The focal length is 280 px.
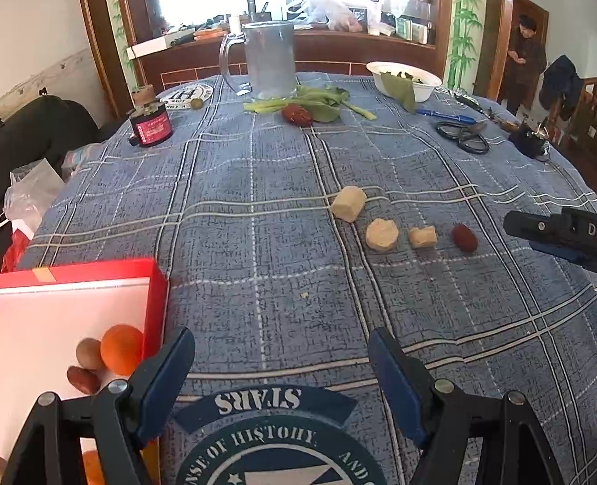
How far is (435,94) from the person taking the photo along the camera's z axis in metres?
0.481

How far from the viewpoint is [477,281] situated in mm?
190

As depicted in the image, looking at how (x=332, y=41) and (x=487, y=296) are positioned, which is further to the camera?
(x=332, y=41)

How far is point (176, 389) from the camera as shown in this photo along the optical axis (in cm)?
8.1

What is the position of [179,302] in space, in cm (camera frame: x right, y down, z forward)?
(-8.4, 4.2, 18.0)

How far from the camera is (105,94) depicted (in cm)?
98.9

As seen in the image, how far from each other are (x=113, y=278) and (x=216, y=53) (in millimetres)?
964

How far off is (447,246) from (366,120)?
250mm

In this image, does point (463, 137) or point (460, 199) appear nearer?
point (460, 199)

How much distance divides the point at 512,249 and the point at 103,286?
36.9 centimetres

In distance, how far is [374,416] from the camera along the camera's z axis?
5.16 inches

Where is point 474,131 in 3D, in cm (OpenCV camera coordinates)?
(30.3, -19.3, 37.7)

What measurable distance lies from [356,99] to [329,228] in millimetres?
335

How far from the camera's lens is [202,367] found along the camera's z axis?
14.9 cm

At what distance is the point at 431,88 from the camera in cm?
41.3

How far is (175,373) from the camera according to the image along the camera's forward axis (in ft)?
0.274

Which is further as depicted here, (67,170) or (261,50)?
(67,170)
